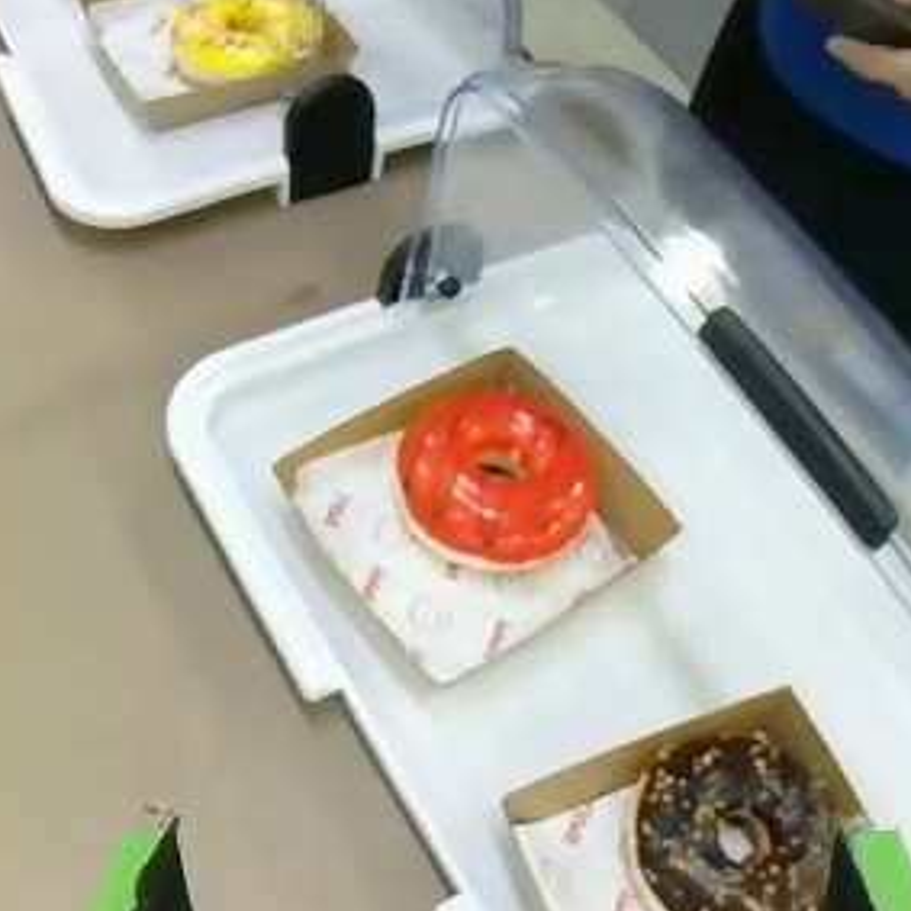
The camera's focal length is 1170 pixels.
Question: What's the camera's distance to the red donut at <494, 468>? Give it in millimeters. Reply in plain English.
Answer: From the lens, the red donut at <494, 468> is about 524 millimeters away.

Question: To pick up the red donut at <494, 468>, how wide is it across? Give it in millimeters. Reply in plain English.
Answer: In reality, the red donut at <494, 468> is 87 millimeters wide.

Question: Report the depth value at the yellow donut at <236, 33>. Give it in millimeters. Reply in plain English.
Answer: The distance from the camera to the yellow donut at <236, 33> is 672 millimeters.

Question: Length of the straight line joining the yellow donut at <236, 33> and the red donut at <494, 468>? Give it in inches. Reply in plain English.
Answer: The distance of the yellow donut at <236, 33> from the red donut at <494, 468> is about 14 inches.

